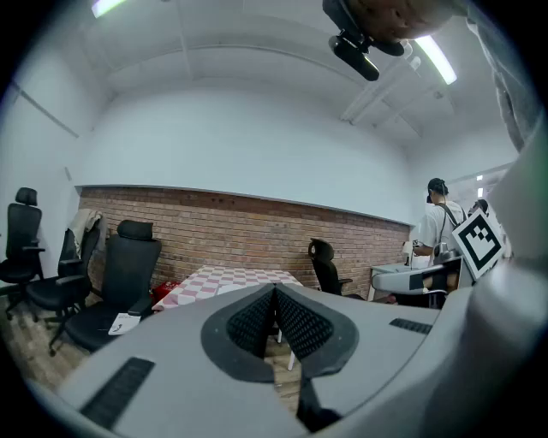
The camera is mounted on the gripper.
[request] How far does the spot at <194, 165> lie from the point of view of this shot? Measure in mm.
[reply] Around 1024 millimeters
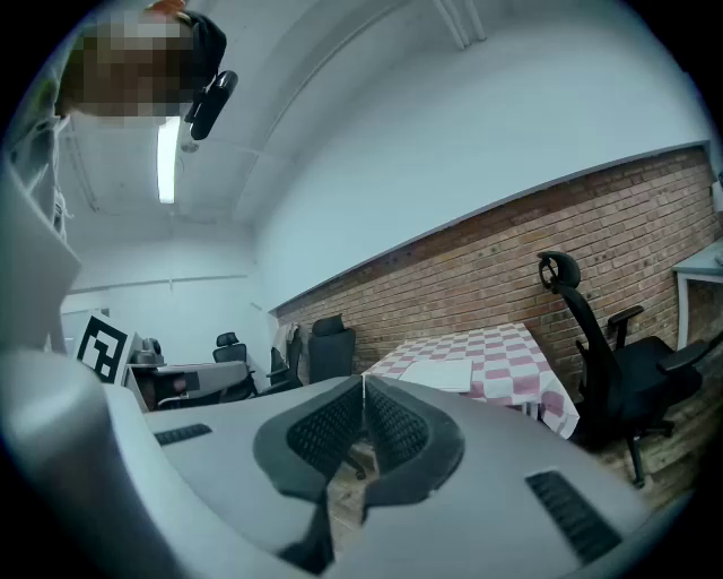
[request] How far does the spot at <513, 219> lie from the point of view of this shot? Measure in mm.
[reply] Around 756 millimeters
